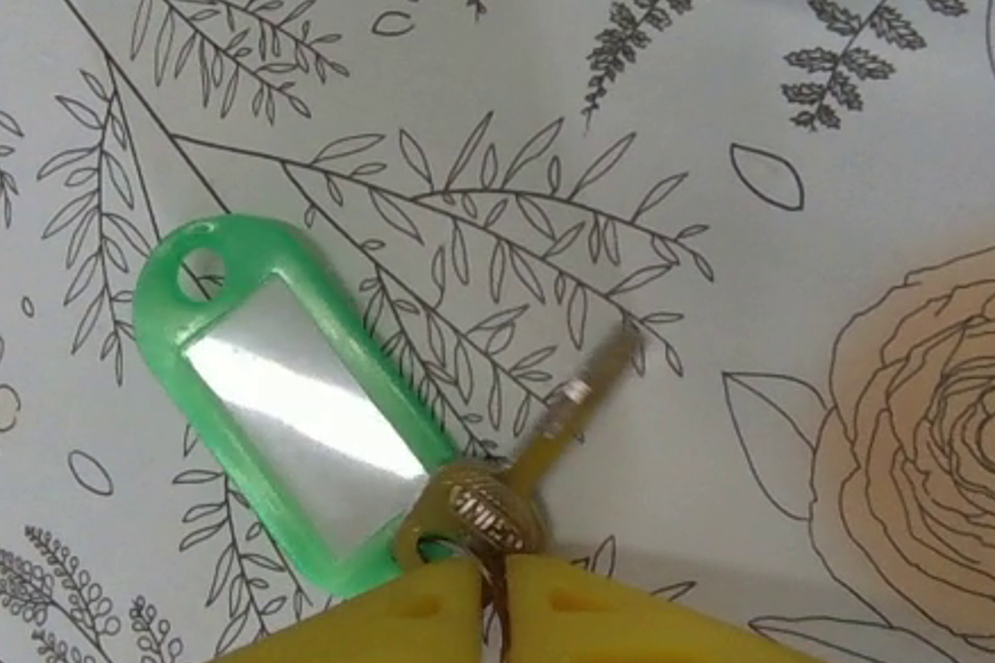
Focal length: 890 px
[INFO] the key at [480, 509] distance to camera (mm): 94
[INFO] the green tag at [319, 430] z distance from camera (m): 0.103
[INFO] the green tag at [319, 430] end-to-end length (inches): 1.8
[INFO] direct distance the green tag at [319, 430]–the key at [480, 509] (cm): 2.2
